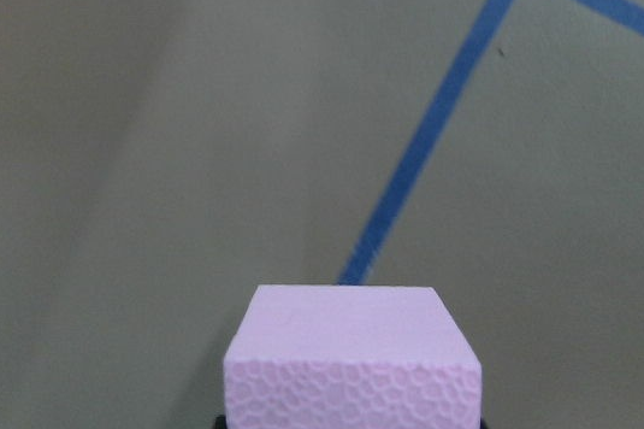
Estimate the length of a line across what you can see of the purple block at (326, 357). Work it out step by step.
Real span: about 5.9 cm
Edges: (224, 357), (476, 357)
Span in the image = 476 - 224 = 252 px
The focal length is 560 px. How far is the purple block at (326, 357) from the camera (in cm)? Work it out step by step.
Distance = focal length * real span / span in the image = 560 * 5.9 / 252 = 13.1 cm
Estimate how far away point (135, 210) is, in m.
0.25
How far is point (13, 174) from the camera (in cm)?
25.5
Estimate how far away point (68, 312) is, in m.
0.25
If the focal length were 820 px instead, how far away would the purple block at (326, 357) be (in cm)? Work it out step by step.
Distance = focal length * real span / span in the image = 820 * 5.9 / 252 = 19.2 cm
